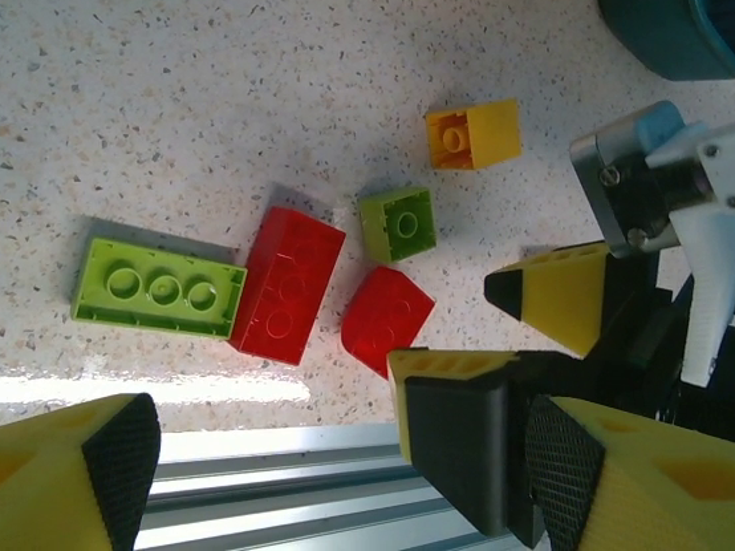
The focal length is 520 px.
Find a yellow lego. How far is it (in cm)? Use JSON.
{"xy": [472, 138], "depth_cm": 26.3}
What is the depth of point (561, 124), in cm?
35.1
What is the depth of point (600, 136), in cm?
14.9
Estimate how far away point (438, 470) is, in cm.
17.4
